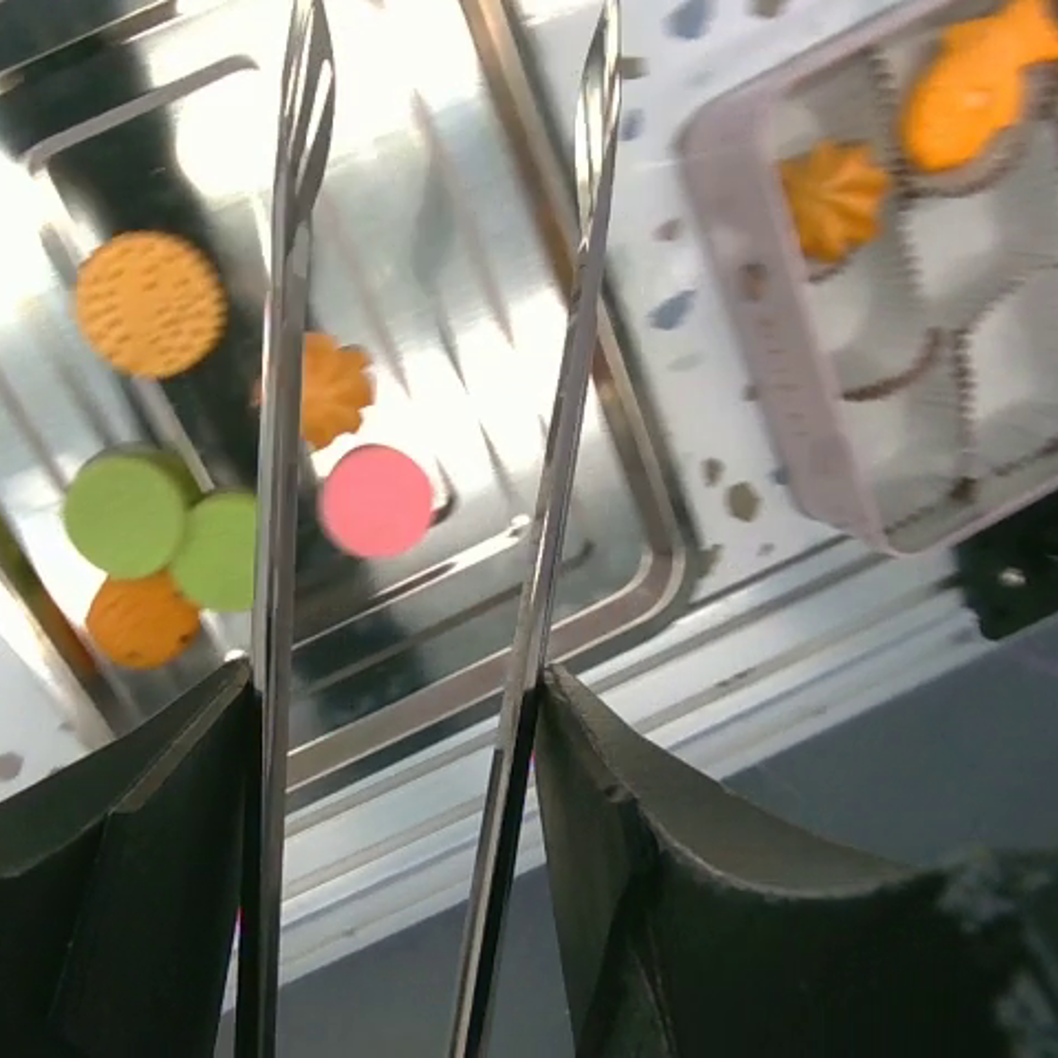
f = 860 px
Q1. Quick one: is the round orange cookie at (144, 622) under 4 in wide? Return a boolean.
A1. true

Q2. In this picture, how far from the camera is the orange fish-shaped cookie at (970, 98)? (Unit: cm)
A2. 30 cm

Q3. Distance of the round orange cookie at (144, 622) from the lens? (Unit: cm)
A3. 32 cm

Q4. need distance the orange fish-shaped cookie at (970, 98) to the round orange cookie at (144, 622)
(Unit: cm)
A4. 36 cm

